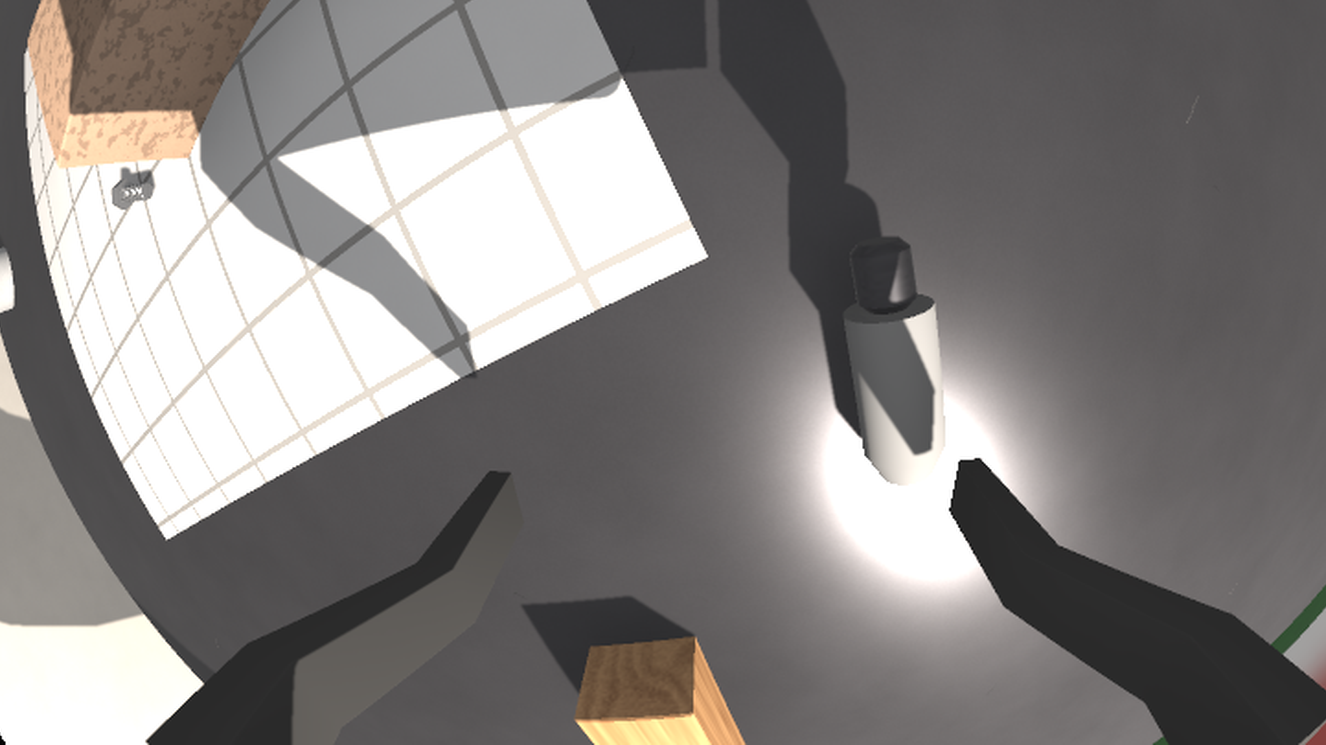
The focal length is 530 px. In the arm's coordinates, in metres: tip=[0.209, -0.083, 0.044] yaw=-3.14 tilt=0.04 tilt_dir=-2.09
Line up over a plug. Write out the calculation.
Plug: at (894, 363)
Where the gripper would land: (731, 432)
Error right in the picture: about 0.031 m
Error up in the picture: about 0.022 m
Picture right, in the arm's axes = (cos(yaw), sin(yaw)) = (cos(-3.14), sin(-3.14)) = (-1.000, -0.002)
Picture up, in the arm's axes = (-sin(yaw), cos(yaw)) = (0.002, -1.000)
Move = error right * picture right + error up * picture up = 0.031 * (-1.000, -0.002) + 0.022 * (0.002, -1.000) = (-0.031, -0.022) m
Target = tip + move = (0.209, -0.083) + (-0.031, -0.022) = (0.178, -0.105) m
Length of the move = sqrt((-0.031)^2 + (-0.022)^2) = 0.038 m
Lined up before the move (within 0.02 m)? 0.038 >= 0.02, so no
